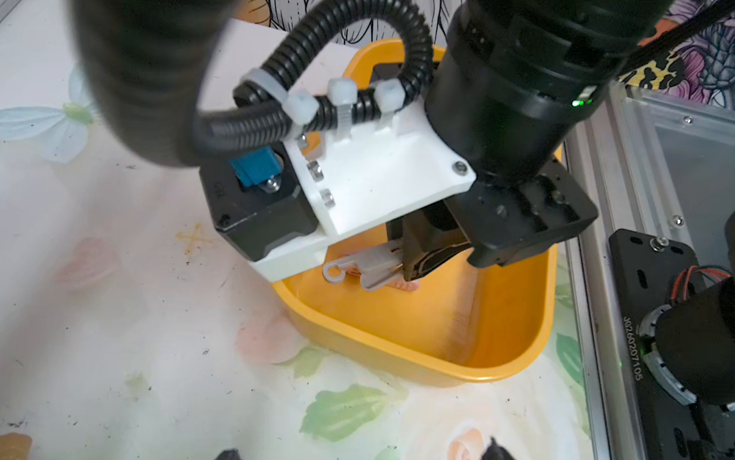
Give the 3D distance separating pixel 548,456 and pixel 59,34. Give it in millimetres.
526 mm

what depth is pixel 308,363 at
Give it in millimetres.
244 mm

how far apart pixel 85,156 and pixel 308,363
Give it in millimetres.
235 mm

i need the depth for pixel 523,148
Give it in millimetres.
147 mm

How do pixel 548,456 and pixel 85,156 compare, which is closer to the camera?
pixel 548,456

